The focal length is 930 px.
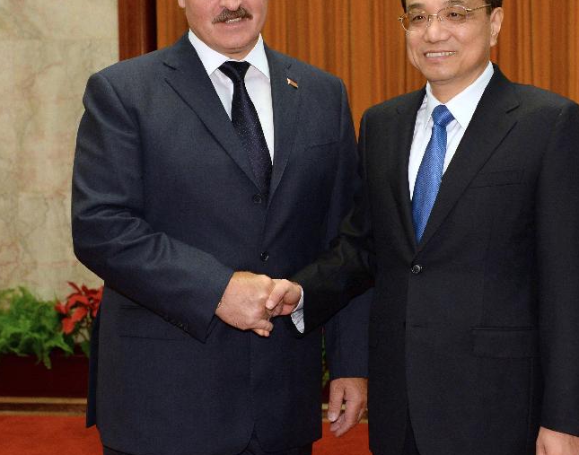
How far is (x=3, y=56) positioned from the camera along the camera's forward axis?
230 inches

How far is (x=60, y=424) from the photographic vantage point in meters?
4.76

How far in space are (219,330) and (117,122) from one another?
524 mm

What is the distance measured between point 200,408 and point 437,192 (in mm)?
721

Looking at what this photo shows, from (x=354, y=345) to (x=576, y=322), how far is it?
0.62 metres

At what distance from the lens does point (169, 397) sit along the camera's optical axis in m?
2.12

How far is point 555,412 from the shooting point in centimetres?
187

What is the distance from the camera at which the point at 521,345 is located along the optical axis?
192 cm

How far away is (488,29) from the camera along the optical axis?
6.82 feet

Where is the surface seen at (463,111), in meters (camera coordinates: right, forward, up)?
(0.39, 2.04, 0.26)

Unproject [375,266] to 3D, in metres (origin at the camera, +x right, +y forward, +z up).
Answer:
(0.21, 2.23, -0.09)

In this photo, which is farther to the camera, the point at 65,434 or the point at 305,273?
the point at 65,434

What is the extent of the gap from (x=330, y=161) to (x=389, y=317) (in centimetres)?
44

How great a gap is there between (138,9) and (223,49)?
3665 mm

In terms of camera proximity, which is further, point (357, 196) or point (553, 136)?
point (357, 196)

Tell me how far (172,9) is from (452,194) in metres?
4.17

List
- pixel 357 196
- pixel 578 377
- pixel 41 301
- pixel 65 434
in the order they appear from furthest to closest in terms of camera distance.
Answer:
pixel 41 301
pixel 65 434
pixel 357 196
pixel 578 377

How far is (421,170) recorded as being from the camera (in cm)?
203

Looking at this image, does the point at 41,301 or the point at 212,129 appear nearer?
the point at 212,129

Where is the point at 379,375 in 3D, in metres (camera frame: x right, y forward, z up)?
(0.20, 2.06, -0.33)

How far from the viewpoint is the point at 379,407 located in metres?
2.06

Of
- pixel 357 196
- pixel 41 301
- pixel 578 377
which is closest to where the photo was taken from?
pixel 578 377

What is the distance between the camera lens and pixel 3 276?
234 inches
